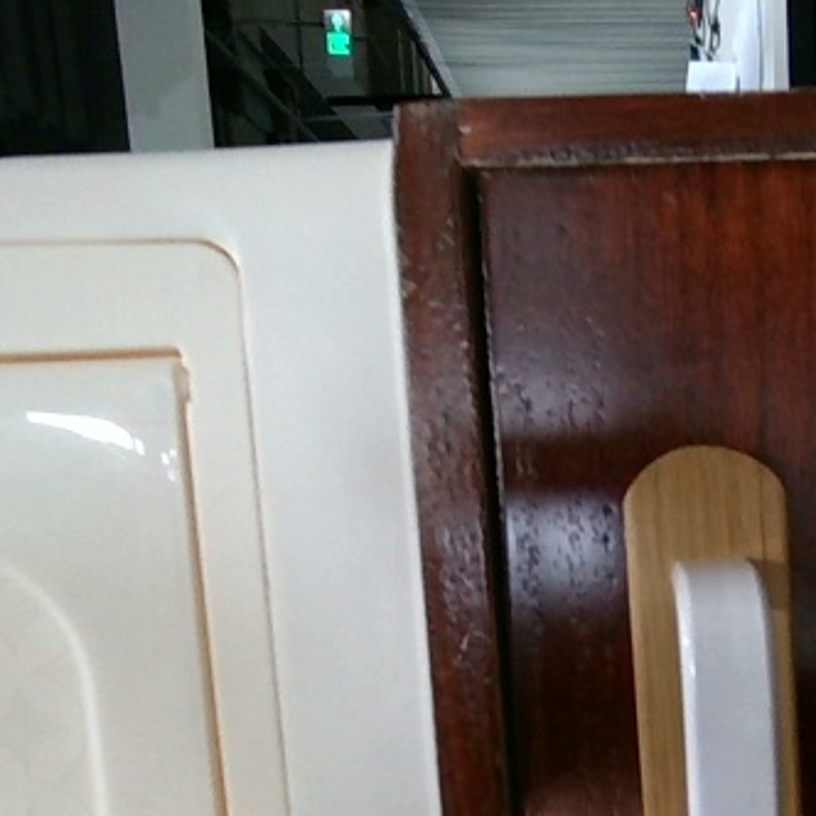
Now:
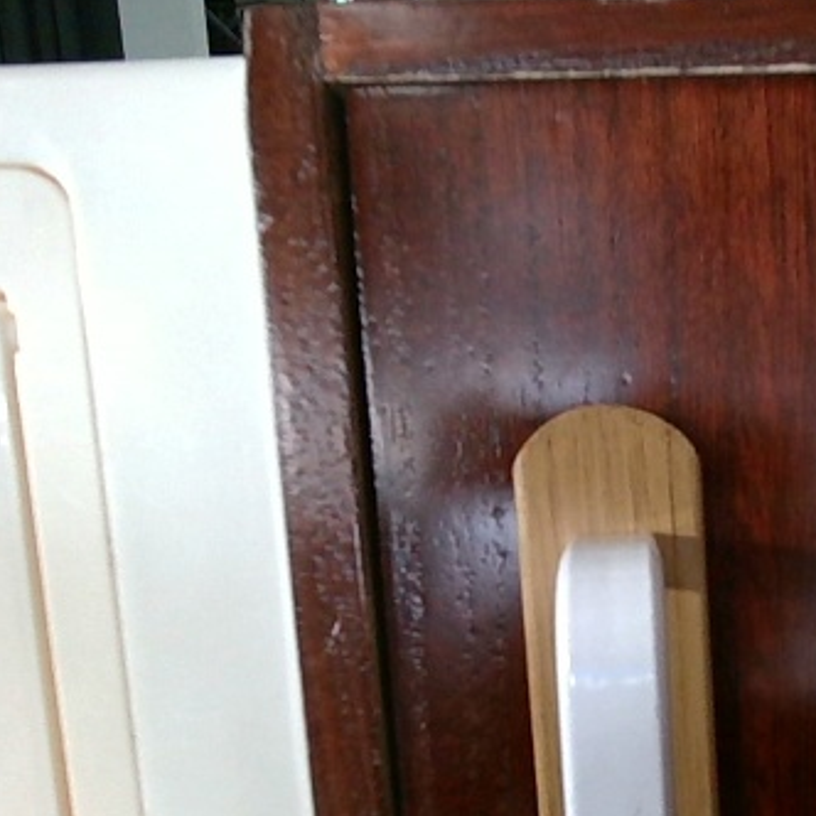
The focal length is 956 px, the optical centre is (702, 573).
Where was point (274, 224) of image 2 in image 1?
[415, 290]
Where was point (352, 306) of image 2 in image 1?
[482, 359]
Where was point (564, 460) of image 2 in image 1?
[668, 495]
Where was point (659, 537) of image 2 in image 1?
[754, 562]
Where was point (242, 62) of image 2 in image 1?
[389, 149]
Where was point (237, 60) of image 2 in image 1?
[383, 145]
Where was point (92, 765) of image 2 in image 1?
[244, 765]
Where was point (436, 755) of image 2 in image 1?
[550, 755]
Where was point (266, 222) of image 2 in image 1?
[409, 287]
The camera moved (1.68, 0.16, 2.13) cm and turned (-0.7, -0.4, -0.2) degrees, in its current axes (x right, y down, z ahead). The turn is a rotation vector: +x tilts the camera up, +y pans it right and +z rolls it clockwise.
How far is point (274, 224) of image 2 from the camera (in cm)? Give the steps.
In image 1: (415, 290)
Lens distortion: small
Without the rotation = (415, 290) rotated by (0.7, 0.4, 0.2) degrees = (422, 277)
Disparity in x = 422 - 274 = 148 px
Pixels from centre = 422 - 702 = -280 px
Depth = (focal length * move right - pixels from centre * move ahead) / disparity = (956 * 1.68 - (-280) * 2.13) / 148 = (1606.08 - (-596.4)) / 148 = 2202.48 / 148 = 14.9 cm
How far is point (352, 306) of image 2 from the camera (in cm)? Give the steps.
In image 1: (482, 359)
Lens distortion: small
Without the rotation = (482, 359) rotated by (0.7, 0.4, 0.2) degrees = (489, 346)
Disparity in x = 489 - 352 = 137 px
Pixels from centre = 489 - 702 = -213 px
Depth = (focal length * move right - pixels from centre * move ahead) / disparity = (956 * 1.68 - (-213) * 2.13) / 137 = (1606.08 - (-453.69)) / 137 = 2059.77 / 137 = 15.0 cm
